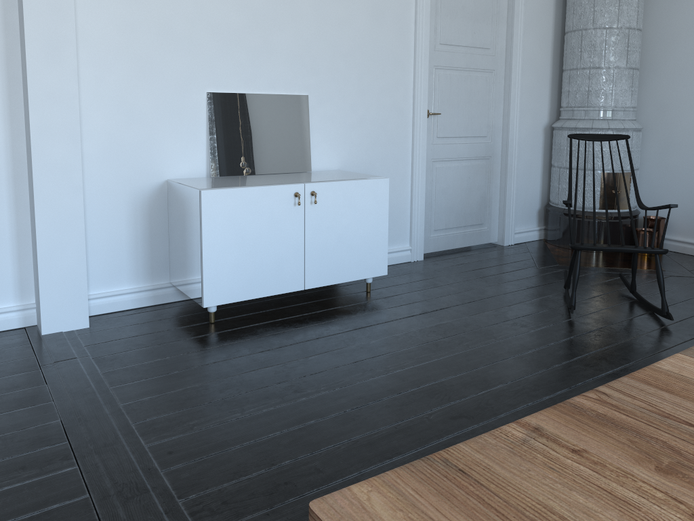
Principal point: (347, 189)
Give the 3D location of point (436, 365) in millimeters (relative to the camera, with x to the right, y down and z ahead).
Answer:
(404, 795, 2686)

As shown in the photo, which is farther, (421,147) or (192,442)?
(421,147)

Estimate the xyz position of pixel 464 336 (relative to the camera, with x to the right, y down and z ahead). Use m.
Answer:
(0.60, 0.75, 3.04)

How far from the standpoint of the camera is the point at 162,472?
187 cm

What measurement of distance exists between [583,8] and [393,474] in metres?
4.94

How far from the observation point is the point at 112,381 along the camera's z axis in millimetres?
2504

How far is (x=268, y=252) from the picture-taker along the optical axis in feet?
10.7

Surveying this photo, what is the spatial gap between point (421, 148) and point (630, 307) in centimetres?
178

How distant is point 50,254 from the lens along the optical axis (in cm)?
298

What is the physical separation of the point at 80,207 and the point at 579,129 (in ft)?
12.5

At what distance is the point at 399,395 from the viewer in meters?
2.41

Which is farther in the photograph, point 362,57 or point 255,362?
point 362,57

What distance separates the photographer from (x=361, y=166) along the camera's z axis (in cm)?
424

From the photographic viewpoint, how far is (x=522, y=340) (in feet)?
9.86

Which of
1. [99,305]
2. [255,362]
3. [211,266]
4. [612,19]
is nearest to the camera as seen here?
[255,362]

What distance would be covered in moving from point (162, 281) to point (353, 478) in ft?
6.66

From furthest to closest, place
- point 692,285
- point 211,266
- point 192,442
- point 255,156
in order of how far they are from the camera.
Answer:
point 692,285 → point 255,156 → point 211,266 → point 192,442

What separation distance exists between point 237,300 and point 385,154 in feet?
5.49

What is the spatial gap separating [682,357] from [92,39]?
307cm

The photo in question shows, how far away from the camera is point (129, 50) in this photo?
3272mm

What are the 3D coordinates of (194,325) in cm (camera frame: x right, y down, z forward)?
(-81, 72, 316)

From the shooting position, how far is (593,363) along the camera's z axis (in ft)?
8.96

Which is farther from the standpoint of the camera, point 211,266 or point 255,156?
point 255,156
